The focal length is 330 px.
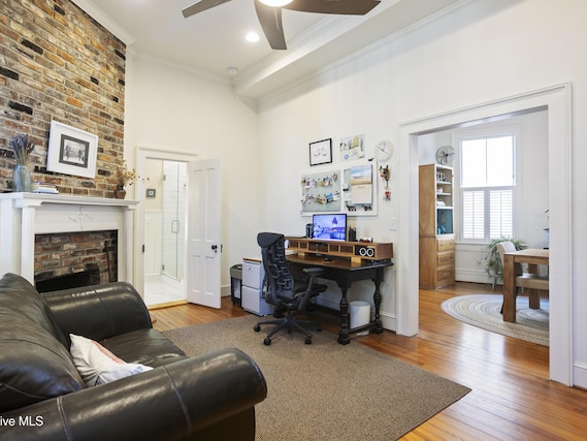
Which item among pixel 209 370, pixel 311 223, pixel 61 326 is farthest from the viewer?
pixel 311 223

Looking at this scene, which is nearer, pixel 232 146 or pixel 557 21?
pixel 557 21

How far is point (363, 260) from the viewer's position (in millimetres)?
3521

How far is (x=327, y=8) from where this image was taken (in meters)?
2.46

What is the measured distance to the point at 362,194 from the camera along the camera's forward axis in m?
3.91

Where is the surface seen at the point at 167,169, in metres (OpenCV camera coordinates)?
(-2.46, -0.99, 6.31)

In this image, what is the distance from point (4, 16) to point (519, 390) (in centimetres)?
480

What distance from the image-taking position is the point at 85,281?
3432mm

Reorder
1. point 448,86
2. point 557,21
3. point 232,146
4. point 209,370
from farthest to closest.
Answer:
point 232,146, point 448,86, point 557,21, point 209,370

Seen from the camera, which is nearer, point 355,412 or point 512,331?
point 355,412

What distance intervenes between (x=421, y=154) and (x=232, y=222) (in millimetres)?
3599

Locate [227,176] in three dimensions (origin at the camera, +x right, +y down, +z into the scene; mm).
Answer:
(-1070, -716, 5254)

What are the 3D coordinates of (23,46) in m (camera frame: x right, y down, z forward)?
(-2.26, -1.45, 2.65)

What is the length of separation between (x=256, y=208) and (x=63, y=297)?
3.67 meters

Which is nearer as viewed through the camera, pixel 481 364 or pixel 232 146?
pixel 481 364

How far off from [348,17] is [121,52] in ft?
8.73

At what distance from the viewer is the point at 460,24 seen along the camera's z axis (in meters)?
3.09

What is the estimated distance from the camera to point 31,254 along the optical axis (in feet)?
8.15

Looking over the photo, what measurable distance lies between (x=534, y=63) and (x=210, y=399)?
3.24 meters

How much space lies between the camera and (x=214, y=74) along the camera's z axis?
5.04 meters

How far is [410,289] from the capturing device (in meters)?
3.52

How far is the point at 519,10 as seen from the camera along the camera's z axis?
8.96 feet

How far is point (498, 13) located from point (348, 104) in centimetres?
166
